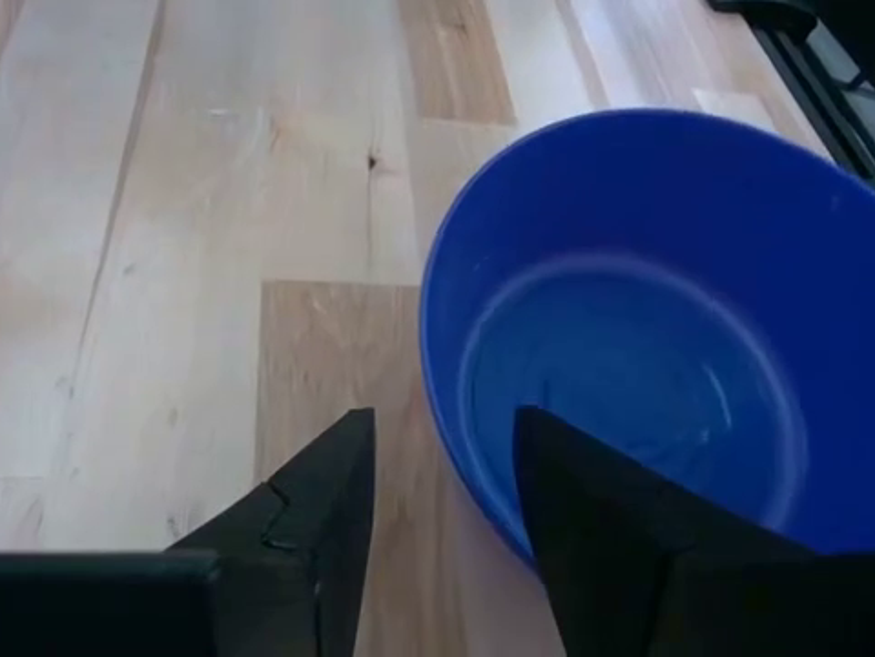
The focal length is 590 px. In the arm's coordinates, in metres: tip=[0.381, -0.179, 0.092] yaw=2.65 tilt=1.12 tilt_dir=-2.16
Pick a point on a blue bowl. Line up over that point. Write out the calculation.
Blue bowl: pixel (686, 292)
Spot straight below the gripper: (402, 537)
Offset right in the image ≈ 0.080 m
Offset up in the image ≈ 0.069 m
Image right, in the arm's axes = (cos(yaw), sin(yaw)) = (cos(2.65), sin(2.65)) = (-0.882, 0.472)
Image up, in the arm's axes = (-sin(yaw), cos(yaw)) = (-0.472, -0.882)
Move = offset right · image right + offset up · image up = 0.080 · (-0.882, 0.472) + 0.069 · (-0.472, -0.882) = (-0.103, -0.023) m
Target = tip + move = (0.381, -0.179) + (-0.103, -0.023) = (0.278, -0.202) m
Length of the move = √((-0.103)² + (-0.023)²) = 0.106 m
Lined up before the move (within 0.02 m)? 0.106 ≥ 0.02, so no
